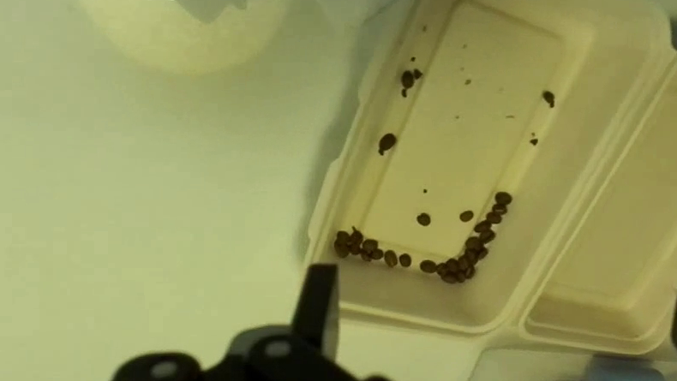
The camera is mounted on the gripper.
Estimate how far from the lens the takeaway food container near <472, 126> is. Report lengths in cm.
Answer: Estimated at 38.9 cm.
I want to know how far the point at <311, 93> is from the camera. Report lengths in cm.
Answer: I'd say 36.9 cm.
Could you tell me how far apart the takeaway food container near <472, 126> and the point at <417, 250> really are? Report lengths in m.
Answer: That's roughly 0.094 m.
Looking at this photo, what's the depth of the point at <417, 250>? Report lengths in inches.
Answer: Looks like 16.7 in.
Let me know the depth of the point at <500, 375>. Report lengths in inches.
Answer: Estimated at 19.2 in.
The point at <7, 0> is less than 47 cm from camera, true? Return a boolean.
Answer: true
